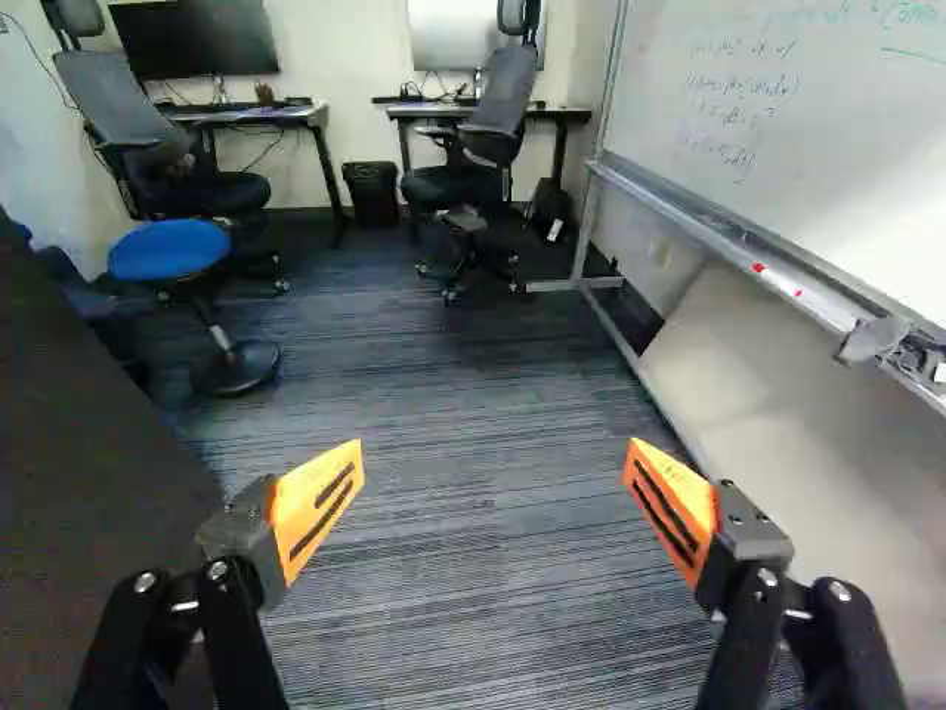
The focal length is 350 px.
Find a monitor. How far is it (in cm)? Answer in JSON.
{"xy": [185, 37], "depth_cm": 188.1}
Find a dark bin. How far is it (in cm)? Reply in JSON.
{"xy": [373, 181], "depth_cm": 245.0}
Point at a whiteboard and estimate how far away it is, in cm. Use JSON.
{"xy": [795, 111], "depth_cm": 67.0}
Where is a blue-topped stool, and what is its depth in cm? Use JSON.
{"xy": [166, 255], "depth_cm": 104.1}
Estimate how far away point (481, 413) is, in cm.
131.2
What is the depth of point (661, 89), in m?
1.055
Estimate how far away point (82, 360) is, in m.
0.632
